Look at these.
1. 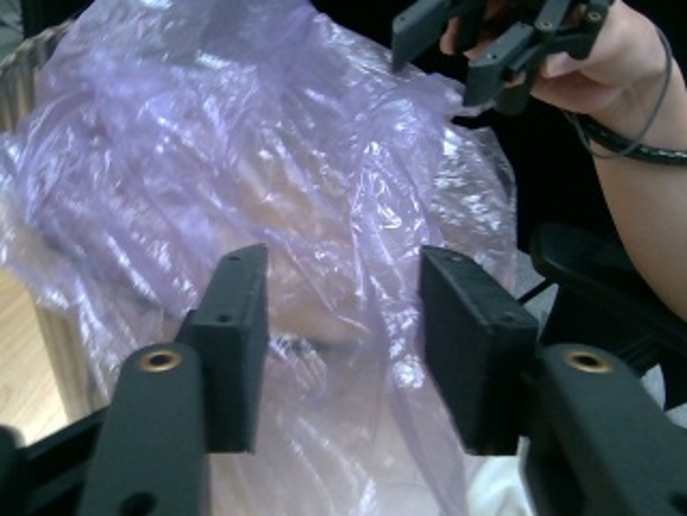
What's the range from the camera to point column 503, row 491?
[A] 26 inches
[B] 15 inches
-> B
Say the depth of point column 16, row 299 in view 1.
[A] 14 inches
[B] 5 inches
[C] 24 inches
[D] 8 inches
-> A
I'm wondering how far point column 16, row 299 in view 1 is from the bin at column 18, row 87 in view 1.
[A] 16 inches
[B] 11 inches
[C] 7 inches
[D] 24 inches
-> B
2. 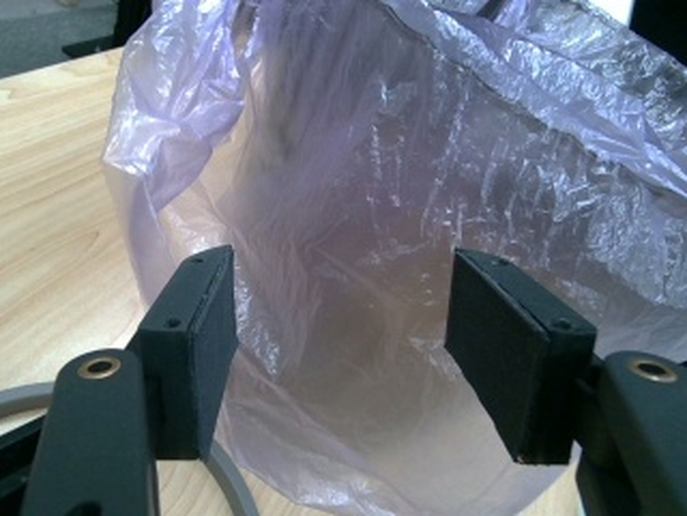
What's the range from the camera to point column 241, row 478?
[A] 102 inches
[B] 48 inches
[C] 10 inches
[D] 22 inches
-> C
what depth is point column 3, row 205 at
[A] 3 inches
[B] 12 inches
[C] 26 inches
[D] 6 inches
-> B
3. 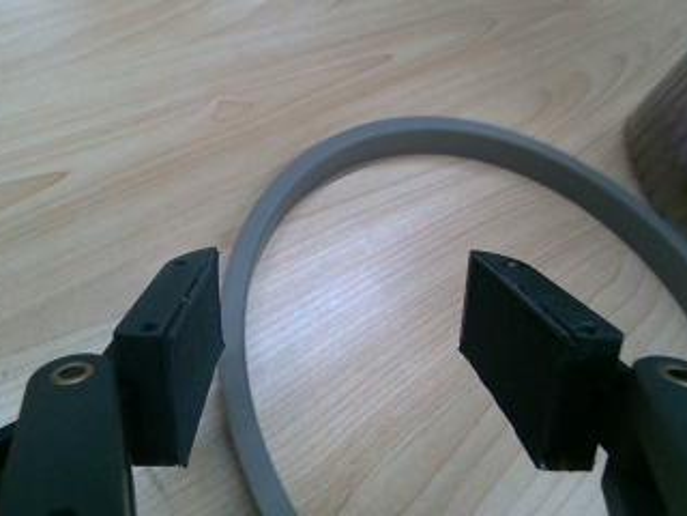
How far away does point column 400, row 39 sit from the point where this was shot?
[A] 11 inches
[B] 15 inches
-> A
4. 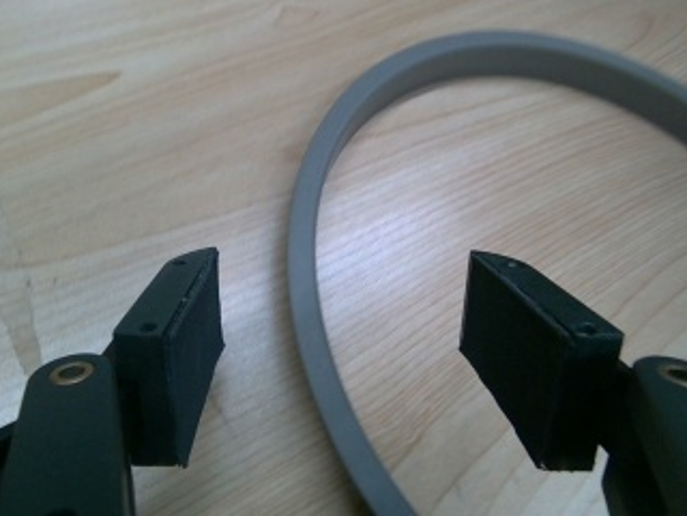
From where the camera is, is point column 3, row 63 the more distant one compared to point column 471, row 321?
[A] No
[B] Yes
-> B
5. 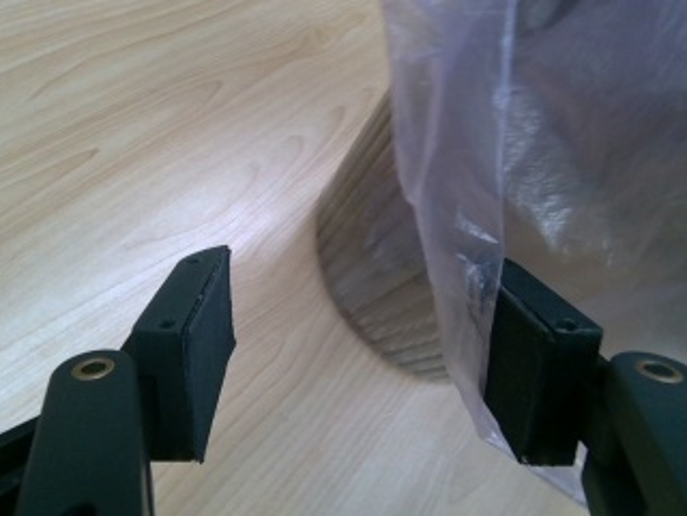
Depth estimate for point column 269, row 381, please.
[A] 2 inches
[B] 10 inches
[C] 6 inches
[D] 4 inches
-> B
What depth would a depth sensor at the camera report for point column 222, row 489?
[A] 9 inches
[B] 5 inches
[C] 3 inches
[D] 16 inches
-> A
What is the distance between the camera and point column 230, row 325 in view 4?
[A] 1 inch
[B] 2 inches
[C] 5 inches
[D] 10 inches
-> C
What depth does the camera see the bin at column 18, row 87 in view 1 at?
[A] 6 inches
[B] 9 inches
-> A
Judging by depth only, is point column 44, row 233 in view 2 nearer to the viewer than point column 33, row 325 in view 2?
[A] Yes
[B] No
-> B
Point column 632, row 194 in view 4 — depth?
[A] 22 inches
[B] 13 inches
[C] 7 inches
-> C
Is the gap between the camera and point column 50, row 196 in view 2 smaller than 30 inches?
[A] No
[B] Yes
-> B
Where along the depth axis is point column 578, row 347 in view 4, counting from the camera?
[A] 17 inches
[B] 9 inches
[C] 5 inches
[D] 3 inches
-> D
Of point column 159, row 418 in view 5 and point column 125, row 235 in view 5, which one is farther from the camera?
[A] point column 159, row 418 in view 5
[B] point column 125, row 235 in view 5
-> B
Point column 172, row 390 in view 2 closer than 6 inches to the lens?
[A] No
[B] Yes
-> B
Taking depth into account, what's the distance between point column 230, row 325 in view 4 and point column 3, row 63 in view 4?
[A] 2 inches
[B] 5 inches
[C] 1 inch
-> B
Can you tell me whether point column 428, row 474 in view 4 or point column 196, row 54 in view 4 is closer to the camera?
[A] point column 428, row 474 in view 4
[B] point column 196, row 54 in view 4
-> A
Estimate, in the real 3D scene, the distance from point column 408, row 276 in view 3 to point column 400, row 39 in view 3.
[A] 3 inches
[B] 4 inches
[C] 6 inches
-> C
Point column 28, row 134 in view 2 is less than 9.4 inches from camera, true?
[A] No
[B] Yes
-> A
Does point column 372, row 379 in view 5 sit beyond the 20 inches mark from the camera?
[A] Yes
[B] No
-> B
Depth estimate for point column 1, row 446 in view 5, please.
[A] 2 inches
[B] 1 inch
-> A
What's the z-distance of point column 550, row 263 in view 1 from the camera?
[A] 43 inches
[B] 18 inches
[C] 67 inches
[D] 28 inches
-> B
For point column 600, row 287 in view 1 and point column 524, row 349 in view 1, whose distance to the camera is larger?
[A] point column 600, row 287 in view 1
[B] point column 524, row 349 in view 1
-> A
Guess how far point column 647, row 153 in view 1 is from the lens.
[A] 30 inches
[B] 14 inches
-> B
